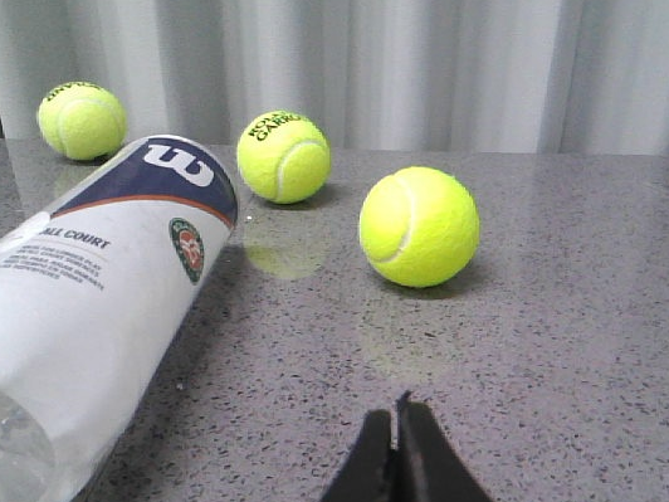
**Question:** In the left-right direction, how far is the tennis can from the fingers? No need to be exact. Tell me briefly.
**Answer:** Estimate: 0.10 meters to the left.

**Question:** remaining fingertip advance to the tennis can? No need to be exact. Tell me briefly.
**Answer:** 0.09 meters more.

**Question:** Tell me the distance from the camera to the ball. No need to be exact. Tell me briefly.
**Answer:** 0.32 meters, roughly.

